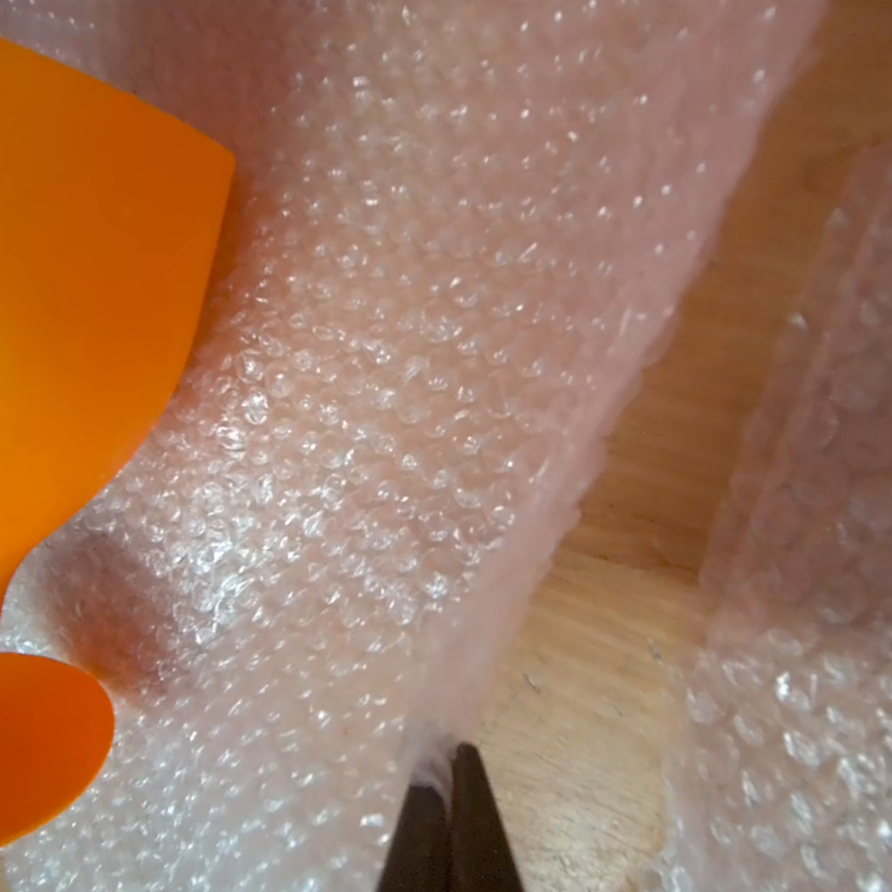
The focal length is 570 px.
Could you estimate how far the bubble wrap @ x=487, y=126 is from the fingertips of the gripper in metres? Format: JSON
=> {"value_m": 0.126}
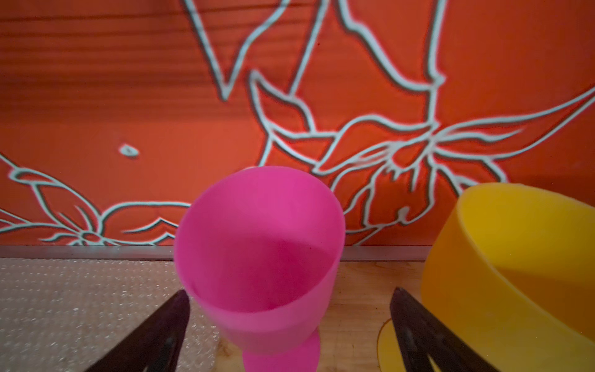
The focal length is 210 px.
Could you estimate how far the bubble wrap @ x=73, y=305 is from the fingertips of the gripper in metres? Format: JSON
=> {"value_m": 0.297}
